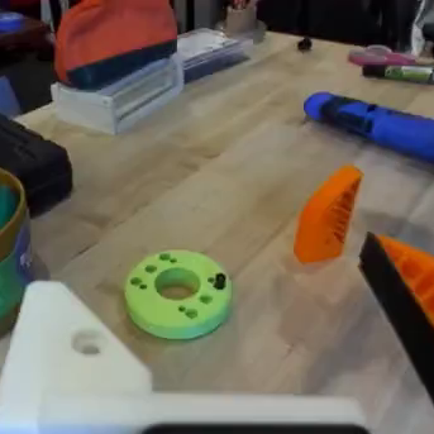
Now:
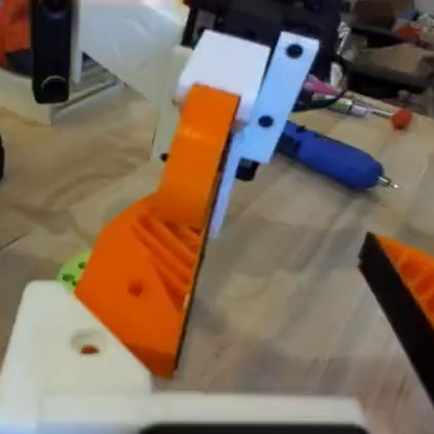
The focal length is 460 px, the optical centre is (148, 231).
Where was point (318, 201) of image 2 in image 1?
[396, 183]
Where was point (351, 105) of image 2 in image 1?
[431, 74]
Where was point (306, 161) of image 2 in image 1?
[381, 141]
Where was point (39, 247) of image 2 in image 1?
[109, 254]
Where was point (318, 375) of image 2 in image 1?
[401, 368]
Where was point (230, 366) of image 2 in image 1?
[304, 361]
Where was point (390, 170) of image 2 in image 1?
out of view
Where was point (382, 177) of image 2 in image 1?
out of view
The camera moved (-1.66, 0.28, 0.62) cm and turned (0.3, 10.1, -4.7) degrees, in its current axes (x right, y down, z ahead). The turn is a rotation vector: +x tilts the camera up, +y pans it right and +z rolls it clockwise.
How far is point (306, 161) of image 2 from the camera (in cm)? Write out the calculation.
Same point in image 1: (381, 141)
Lens distortion: small
With the camera's turn undone = (381, 141) rotated by (-0.3, -10.1, 4.7) degrees = (292, 165)
Disparity in x = 292 − 306 = -14 px
Pixels from centre = 292 − 148 = 144 px
Depth = (focal length × move right − pixels from centre × move ahead) ÷ disparity = (460 × (-1.66) − 144 × 0.62) ÷ (-14) = (-763.6 − 89.28) ÷ (-14) = -852.88 ÷ (-14) = 60.9 cm
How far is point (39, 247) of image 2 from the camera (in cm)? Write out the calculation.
Same point in image 1: (109, 254)
Lens distortion: small
With the camera's turn undone = (109, 254) rotated by (-0.3, -10.1, 4.7) degrees = (23, 250)
Disparity in x = 23 − 39 = -16 px
Pixels from centre = 23 − 148 = -125 px
Depth = (focal length × move right − pixels from centre × move ahead) ÷ disparity = (460 × (-1.66) − (-125) × 0.62) ÷ (-16) = (-763.6 − (-77.5)) ÷ (-16) = -686.1 ÷ (-16) = 42.9 cm
